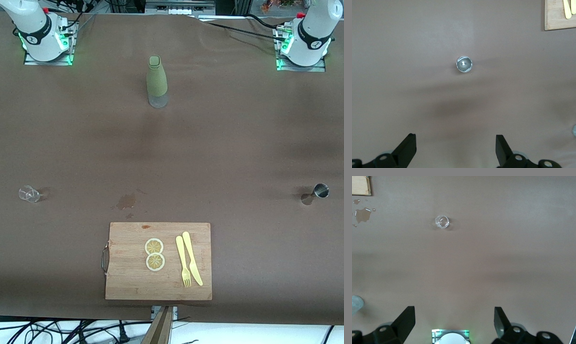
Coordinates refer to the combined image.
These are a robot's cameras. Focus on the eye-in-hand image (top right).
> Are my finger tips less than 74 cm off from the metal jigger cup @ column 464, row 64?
Yes.
